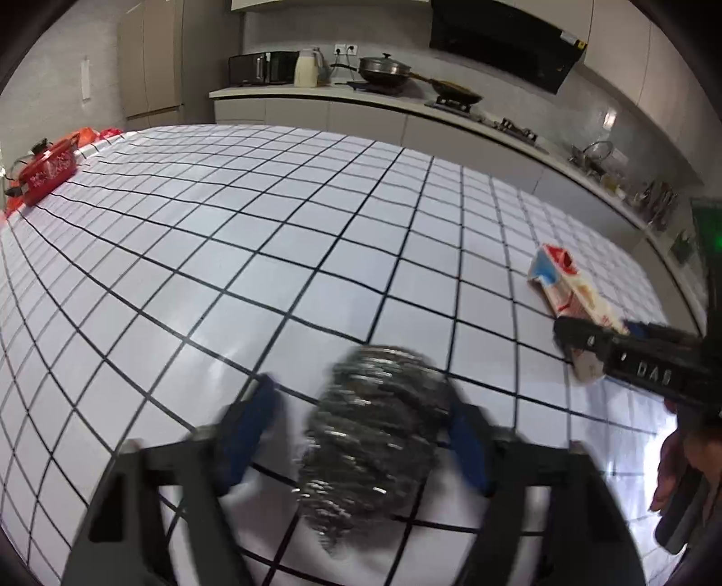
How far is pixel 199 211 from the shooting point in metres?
0.209

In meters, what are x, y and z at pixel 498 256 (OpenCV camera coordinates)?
(0.127, -0.045, 0.214)

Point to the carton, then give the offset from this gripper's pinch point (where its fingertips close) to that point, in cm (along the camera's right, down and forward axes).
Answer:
(569, 289), offset (16.0, -4.8, 2.6)

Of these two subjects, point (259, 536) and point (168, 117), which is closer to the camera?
point (259, 536)

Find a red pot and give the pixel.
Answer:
(48, 171)

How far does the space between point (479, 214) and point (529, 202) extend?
14.7cm

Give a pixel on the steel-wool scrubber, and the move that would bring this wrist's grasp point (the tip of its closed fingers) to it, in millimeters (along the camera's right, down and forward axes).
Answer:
(379, 433), offset (9, 7, -46)

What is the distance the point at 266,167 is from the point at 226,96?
174.1 cm

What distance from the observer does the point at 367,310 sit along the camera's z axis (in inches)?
6.29

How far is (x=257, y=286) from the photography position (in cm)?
16.2

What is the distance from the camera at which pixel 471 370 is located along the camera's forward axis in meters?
0.142

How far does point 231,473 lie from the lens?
6.5cm

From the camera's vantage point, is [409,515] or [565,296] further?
[565,296]

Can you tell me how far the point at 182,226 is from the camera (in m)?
0.193

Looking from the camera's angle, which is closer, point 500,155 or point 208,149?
point 208,149

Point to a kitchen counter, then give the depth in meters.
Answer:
[406, 106], 1.110 meters

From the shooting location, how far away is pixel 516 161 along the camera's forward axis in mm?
1091

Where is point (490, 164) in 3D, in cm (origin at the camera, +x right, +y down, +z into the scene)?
(71.8, -74.4, 116.2)

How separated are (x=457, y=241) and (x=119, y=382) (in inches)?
10.33

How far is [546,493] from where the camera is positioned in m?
0.093

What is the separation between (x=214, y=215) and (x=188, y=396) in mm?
159
